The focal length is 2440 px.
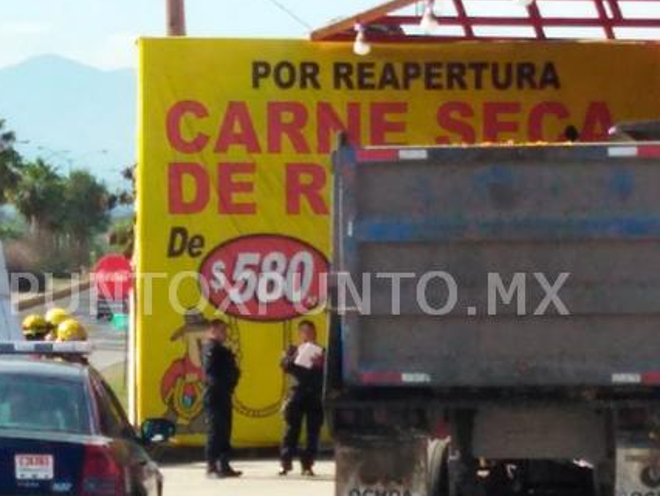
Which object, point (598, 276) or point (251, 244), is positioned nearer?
point (598, 276)

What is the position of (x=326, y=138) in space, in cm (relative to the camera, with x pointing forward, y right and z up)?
(2780, -4, 124)

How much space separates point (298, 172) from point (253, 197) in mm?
586

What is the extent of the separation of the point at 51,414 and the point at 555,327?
3.79m

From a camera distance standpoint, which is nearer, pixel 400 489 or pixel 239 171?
pixel 400 489

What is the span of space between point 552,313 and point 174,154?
540 inches

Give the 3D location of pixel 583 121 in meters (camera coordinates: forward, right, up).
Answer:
(28.04, 2.90, 1.45)

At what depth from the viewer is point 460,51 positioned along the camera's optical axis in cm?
2798

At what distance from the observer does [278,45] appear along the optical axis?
27666mm

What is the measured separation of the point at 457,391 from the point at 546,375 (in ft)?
1.80

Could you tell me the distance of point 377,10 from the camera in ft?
80.0

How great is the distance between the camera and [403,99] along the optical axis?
91.4 ft

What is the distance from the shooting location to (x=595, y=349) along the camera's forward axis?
14.3 m

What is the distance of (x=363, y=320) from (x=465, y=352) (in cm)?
64

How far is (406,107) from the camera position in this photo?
27866 millimetres

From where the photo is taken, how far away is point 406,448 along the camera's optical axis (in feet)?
48.1

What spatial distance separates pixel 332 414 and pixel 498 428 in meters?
1.00

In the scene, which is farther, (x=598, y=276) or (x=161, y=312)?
(x=161, y=312)

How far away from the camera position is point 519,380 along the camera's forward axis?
14416 mm

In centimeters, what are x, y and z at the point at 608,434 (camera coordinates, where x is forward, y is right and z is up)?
(1443, 165, -110)

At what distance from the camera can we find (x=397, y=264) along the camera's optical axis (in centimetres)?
1452
